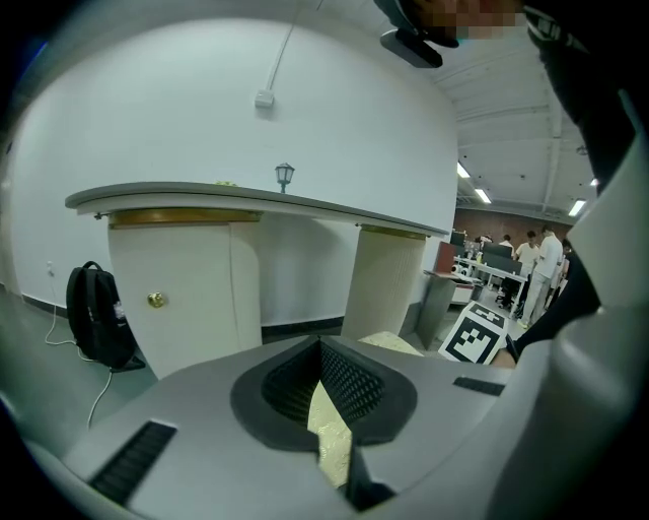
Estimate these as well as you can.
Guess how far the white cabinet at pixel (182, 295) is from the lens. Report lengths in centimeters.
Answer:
The camera is 20.0 centimeters from the white cabinet at pixel (182, 295).
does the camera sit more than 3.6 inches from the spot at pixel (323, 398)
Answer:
yes
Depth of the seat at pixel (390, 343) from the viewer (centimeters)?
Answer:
Estimated at 36.6 centimeters.
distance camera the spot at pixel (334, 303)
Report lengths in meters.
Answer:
The spot at pixel (334, 303) sits about 1.002 meters away.
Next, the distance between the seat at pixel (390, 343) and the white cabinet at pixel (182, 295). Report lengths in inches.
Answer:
Roughly 19.0 inches in a straight line.
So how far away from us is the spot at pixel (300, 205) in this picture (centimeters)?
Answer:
24.3 centimeters or so.
